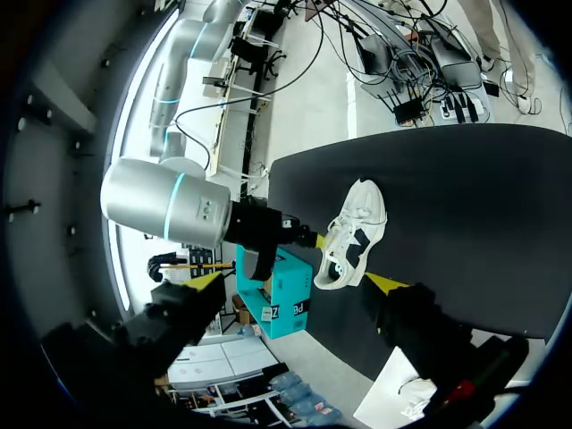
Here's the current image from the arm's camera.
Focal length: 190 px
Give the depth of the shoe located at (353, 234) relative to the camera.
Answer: Approximately 16.1 in.
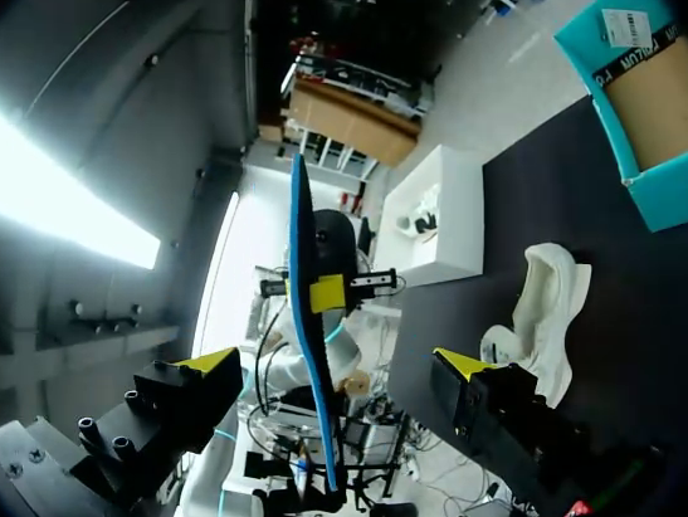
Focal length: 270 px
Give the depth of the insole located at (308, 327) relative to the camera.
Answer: Approximately 6.5 in.
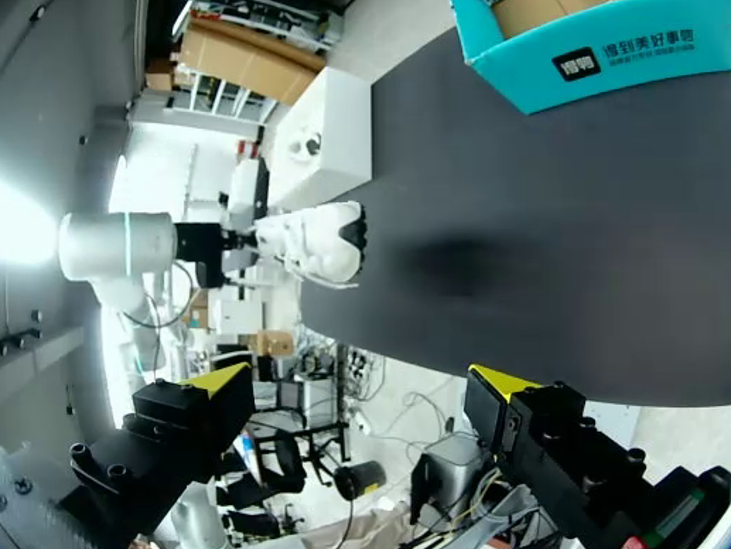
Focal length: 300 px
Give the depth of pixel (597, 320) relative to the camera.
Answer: Approximately 11.5 in.
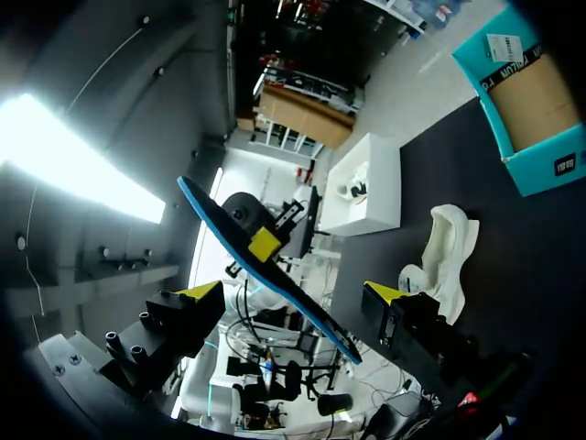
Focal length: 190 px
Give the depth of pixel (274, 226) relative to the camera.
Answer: Approximately 10.6 in.
